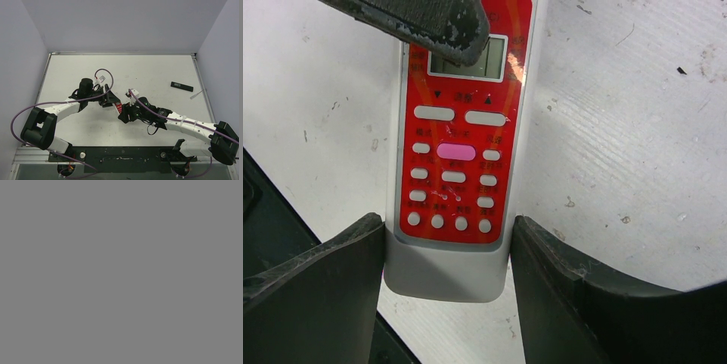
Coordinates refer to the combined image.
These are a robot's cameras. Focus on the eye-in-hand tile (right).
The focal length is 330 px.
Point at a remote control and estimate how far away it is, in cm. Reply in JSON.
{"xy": [453, 151], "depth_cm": 12.3}
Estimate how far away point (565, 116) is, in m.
0.24
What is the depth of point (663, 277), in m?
0.21
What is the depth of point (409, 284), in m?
0.14
